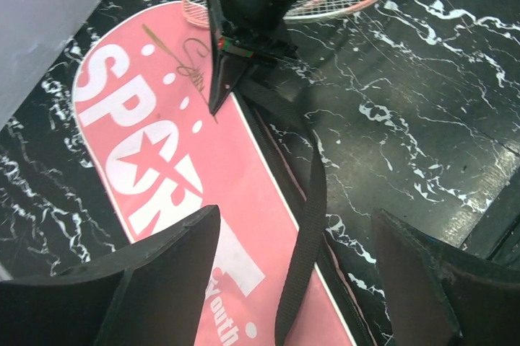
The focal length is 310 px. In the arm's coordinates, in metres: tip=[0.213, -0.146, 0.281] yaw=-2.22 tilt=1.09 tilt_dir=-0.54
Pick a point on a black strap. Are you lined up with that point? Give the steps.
Black strap: at (258, 94)
Going straight down, the gripper lands at: (336, 230)
Gap right in the image ≈ -0.062 m
Gap up in the image ≈ 0.124 m
Image right, in the arm's axes = (cos(yaw), sin(yaw)) = (cos(-2.22), sin(-2.22)) = (-0.605, -0.797)
Image up, in the arm's axes = (-sin(yaw), cos(yaw)) = (0.797, -0.605)
Move = gap right × image right + gap up × image up = -0.062 × (-0.605, -0.797) + 0.124 × (0.797, -0.605) = (0.136, -0.026) m
Goal = tip + move = (0.213, -0.146) + (0.136, -0.026) = (0.349, -0.172) m
Length of the move = √(0.136² + (-0.026)²) = 0.138 m
Lined up (within 0.02 m)? 0.138 ≥ 0.02, so no
